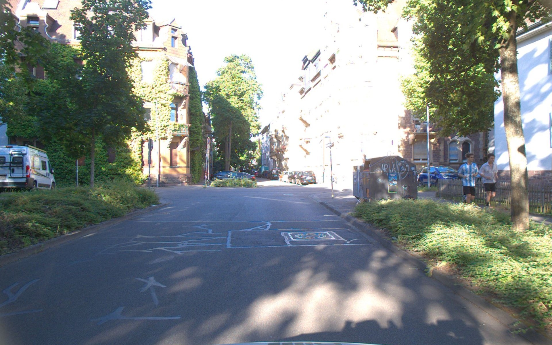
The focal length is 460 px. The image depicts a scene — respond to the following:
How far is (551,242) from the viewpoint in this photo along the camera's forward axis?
5.65 m

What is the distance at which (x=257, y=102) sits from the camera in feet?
210

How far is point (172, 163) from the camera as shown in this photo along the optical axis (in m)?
41.5

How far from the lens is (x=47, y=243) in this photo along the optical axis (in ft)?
31.0

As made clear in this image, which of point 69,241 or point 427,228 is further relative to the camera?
point 69,241

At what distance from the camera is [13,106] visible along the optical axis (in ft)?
99.1

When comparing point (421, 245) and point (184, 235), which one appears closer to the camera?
point (421, 245)

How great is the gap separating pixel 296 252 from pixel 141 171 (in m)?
33.4

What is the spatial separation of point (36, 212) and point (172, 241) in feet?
11.5

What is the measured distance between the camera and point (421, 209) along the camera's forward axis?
34.2 feet

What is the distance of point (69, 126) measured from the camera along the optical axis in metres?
16.8

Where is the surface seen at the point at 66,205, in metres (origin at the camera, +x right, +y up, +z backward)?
(-5.51, -0.88, -11.96)

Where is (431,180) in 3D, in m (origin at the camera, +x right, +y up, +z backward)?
(9.85, -0.65, -30.39)

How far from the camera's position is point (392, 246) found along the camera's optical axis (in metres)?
9.25

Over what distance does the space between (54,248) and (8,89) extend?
2305 cm

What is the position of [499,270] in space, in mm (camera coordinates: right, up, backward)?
(2674, -1174, -5667)

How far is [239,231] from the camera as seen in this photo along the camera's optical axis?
11737mm

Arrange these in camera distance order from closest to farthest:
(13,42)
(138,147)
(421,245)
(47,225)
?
1. (421,245)
2. (13,42)
3. (47,225)
4. (138,147)

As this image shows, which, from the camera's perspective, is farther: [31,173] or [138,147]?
[138,147]

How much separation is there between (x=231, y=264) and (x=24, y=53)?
568 cm

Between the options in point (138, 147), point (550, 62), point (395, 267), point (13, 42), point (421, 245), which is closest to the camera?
point (395, 267)

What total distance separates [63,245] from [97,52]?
794 cm

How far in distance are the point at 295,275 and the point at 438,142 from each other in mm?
40478
